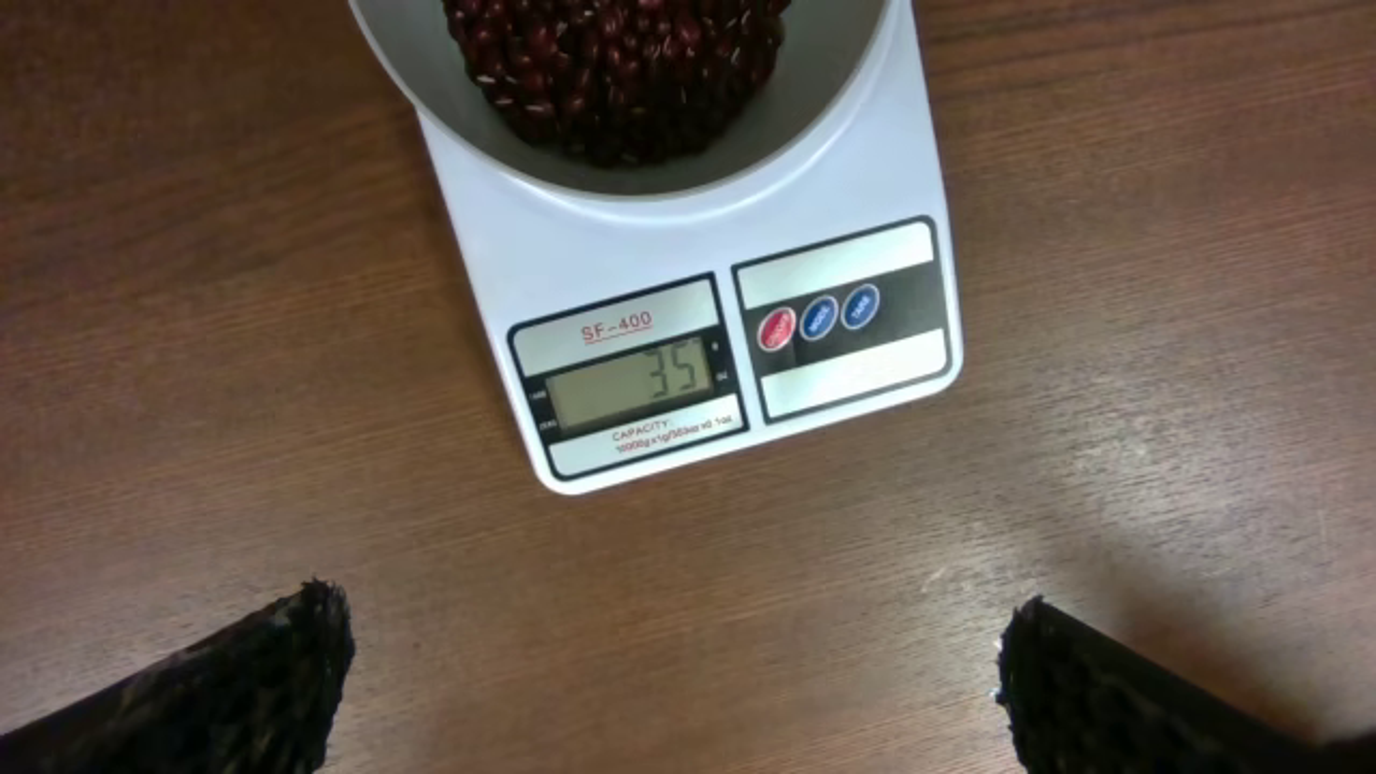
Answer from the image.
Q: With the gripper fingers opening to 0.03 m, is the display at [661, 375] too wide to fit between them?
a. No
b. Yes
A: a.
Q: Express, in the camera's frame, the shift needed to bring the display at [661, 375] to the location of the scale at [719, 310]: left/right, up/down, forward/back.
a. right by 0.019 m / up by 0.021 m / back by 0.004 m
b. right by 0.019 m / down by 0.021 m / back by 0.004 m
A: a.
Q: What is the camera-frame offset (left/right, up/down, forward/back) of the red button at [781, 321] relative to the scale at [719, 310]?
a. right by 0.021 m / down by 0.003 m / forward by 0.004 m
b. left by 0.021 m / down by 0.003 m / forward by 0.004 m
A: a.
